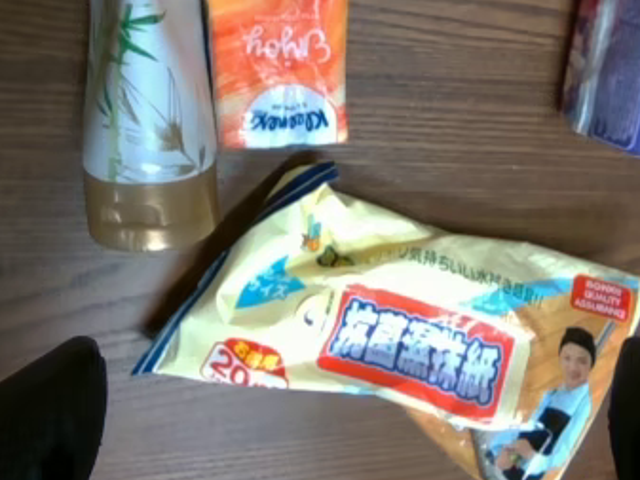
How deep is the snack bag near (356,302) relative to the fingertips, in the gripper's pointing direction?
0.143 metres
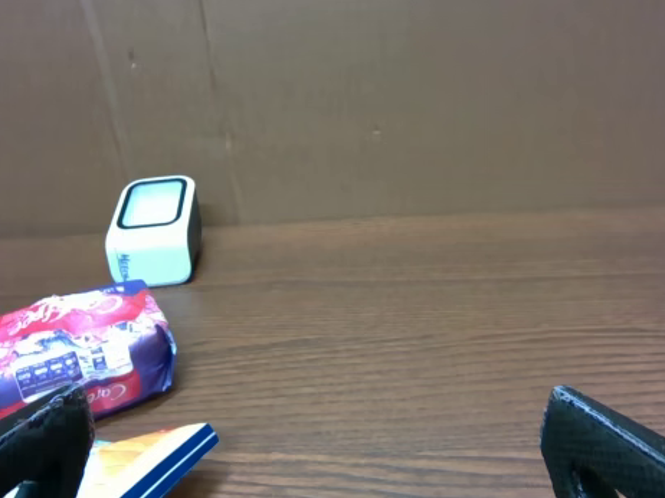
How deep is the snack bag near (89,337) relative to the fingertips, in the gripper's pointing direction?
0.194 metres
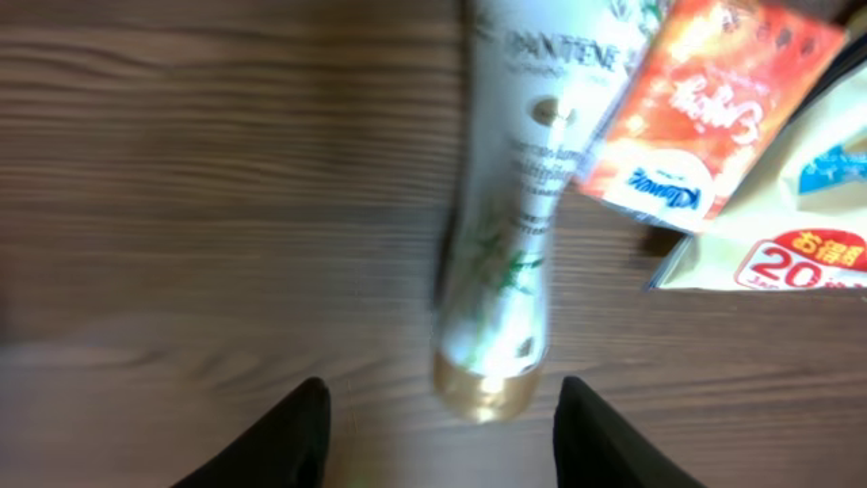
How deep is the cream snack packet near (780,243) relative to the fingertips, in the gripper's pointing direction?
0.073 metres
